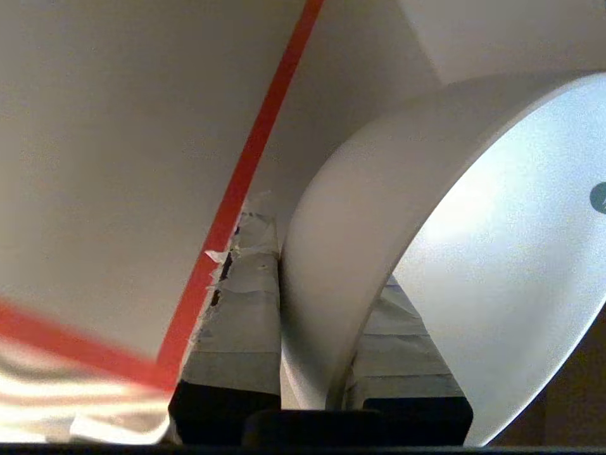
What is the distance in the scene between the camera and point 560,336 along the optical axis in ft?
0.66

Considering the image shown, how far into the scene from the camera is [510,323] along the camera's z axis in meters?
0.21

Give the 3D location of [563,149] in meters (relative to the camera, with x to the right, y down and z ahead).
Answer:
(0.103, -0.031, 0.172)

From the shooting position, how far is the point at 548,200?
0.19 metres

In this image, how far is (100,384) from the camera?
20.1 centimetres

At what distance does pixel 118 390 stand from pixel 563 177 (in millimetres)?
237

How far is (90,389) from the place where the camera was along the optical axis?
0.20 metres

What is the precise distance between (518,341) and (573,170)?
0.08 m

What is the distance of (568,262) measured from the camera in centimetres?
19.7

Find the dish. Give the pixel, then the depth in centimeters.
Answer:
[522,252], 20.2 centimeters

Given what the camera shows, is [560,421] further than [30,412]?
Yes

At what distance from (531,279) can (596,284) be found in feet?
0.08

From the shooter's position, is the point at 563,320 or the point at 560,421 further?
the point at 560,421

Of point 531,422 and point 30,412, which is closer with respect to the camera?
point 30,412

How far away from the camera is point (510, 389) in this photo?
0.20 m

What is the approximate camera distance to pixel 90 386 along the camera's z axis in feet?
0.65

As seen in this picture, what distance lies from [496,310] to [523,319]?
13 mm

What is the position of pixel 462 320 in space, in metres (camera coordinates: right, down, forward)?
(0.078, 0.046, 0.207)
